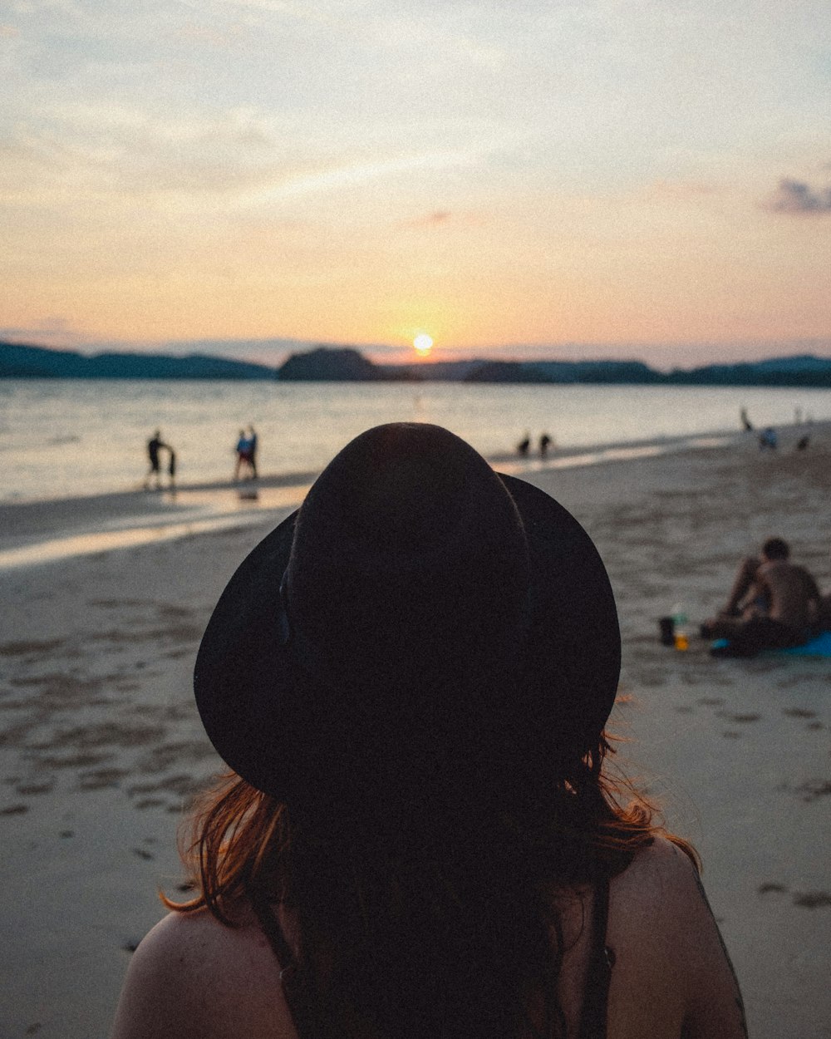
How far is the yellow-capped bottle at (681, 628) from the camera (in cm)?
768.8
